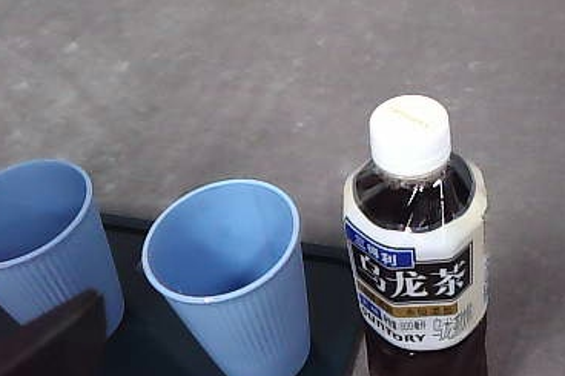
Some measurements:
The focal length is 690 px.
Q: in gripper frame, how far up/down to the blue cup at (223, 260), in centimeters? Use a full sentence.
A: The gripper's vertical error to the blue cup at (223, 260), expressed in its own frame, is 14.2 centimeters down.
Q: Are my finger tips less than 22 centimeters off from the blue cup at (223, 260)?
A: no
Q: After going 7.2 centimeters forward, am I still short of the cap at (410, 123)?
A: yes
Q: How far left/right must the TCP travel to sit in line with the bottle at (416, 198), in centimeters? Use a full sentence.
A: The lateral move that lines the hand up with the bottle at (416, 198) is 3.0 centimeters right.
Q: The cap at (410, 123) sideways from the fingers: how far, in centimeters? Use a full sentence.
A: The horizontal offset in the image from the tool tip to the cap at (410, 123) is 2.7 centimeters right.
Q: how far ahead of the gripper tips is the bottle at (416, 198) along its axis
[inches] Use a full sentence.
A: The approach-axis offset between the TCP and the bottle at (416, 198) is 5.5 inches.
